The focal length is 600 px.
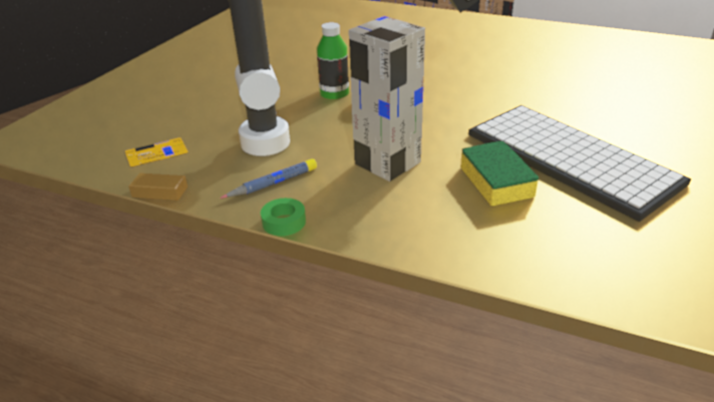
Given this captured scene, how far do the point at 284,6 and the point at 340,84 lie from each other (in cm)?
55.5

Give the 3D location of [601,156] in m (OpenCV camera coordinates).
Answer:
(0.356, -0.064, 0.852)

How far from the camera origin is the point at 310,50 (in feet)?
4.139

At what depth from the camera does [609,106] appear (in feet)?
3.328

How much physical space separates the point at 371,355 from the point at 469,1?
1090mm

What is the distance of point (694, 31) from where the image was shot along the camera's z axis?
2221 millimetres

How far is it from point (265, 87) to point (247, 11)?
0.357ft

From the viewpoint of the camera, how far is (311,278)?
6.360ft

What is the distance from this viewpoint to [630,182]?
798 mm

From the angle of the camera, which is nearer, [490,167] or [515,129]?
[490,167]

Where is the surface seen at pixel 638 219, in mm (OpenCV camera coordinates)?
(361, 23, 750)

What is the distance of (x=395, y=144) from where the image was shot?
82.2 centimetres

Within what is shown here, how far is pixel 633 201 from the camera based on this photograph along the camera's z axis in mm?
763

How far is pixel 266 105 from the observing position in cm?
87.3

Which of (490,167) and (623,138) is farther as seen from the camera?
(623,138)

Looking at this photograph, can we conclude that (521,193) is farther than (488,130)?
No

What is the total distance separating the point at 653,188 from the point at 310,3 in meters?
1.026
